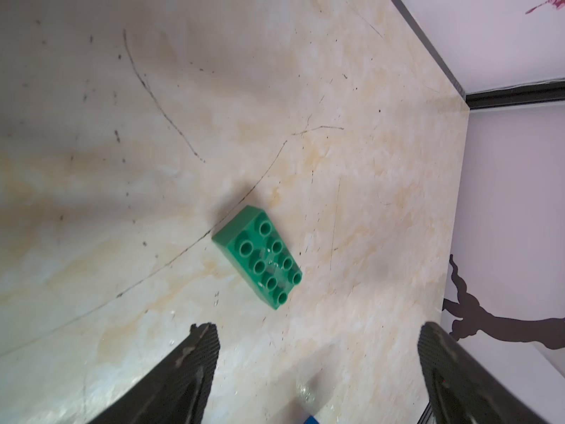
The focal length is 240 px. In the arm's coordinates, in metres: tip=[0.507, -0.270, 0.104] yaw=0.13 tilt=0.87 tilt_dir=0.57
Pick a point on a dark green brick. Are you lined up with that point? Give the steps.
Dark green brick: pixel (258, 257)
Spot straight below the gripper: (219, 274)
Gap right in the image ~ 0.015 m
Gap up in the image ~ 0.012 m
Image right, in the arm's axes = (cos(yaw), sin(yaw)) = (cos(0.13), sin(0.13)) = (0.992, 0.130)
Image up, in the arm's axes = (-sin(yaw), cos(yaw)) = (-0.130, 0.992)
Move = gap right * image right + gap up * image up = 0.015 * (0.992, 0.130) + 0.012 * (-0.130, 0.992) = (0.013, 0.014) m
Goal = tip + move = (0.507, -0.270) + (0.013, 0.014) = (0.520, -0.256) m
Distance to move = sqrt(0.013**2 + 0.014**2) = 0.019 m
Lined up (within 0.02 m)? 0.019 < 0.02, so yes
